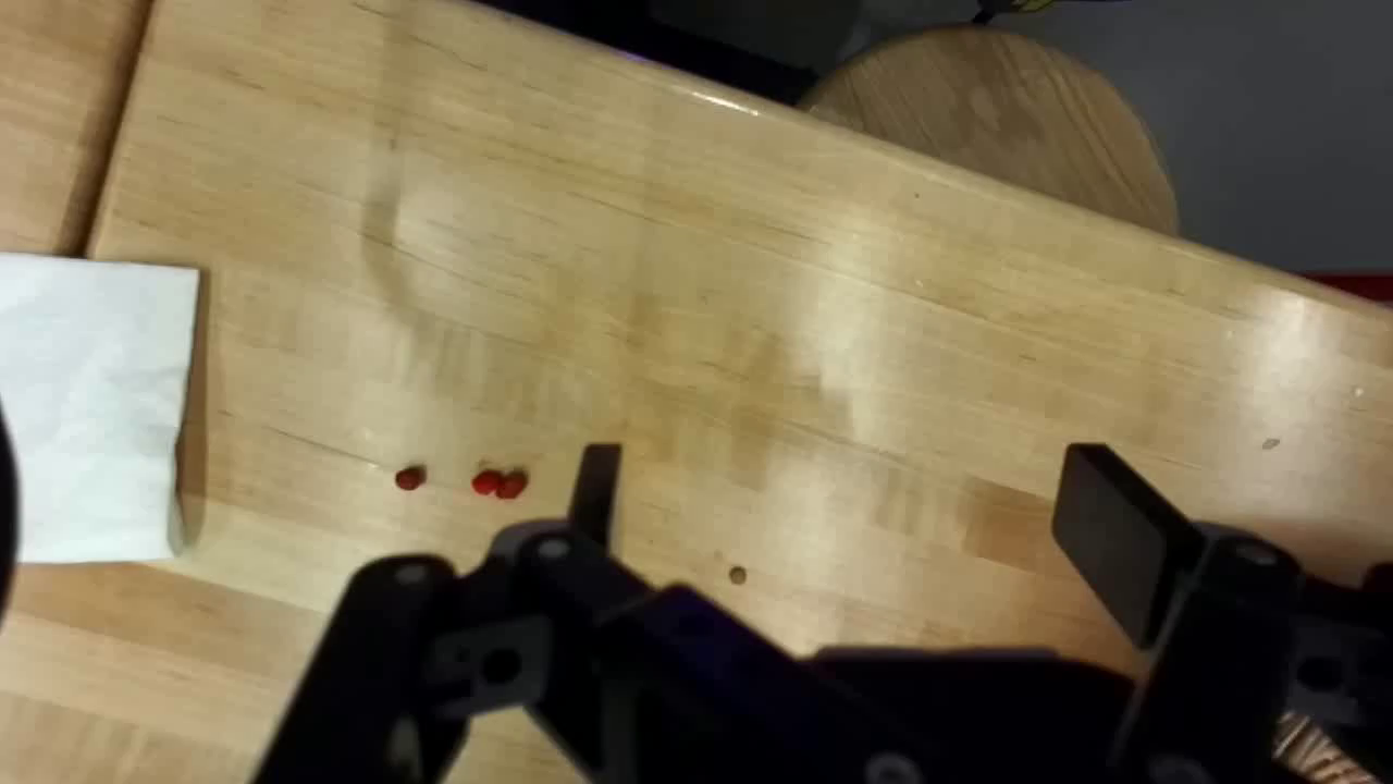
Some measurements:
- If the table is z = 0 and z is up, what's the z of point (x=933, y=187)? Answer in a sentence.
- Its height is 0.0 inches.
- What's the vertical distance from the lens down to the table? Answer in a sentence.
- The camera is at 10.4 inches.
